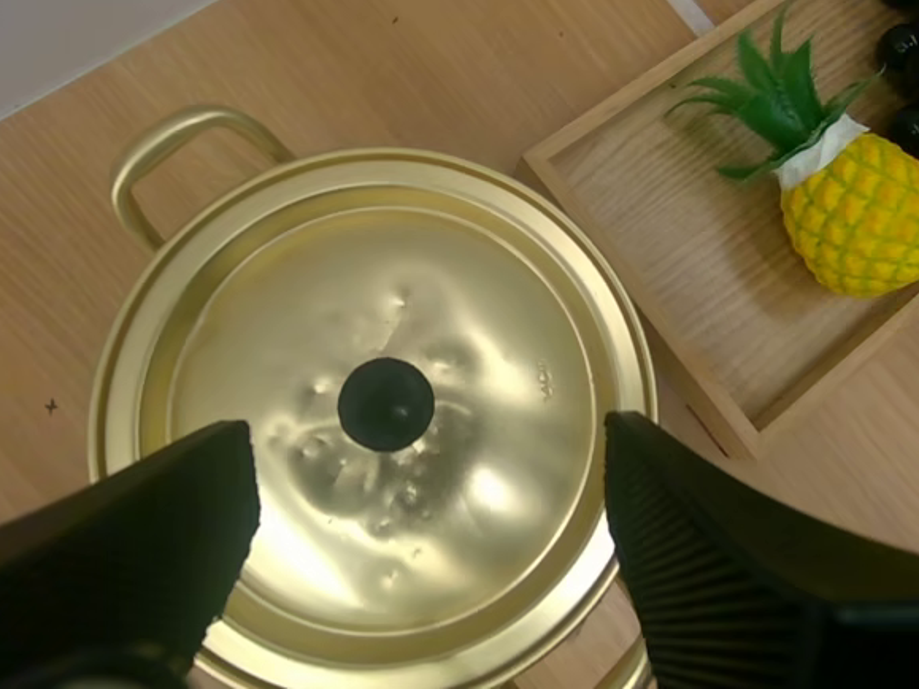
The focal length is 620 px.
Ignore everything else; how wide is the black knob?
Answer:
approx. 2.8 centimetres
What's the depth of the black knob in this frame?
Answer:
approx. 17.9 centimetres
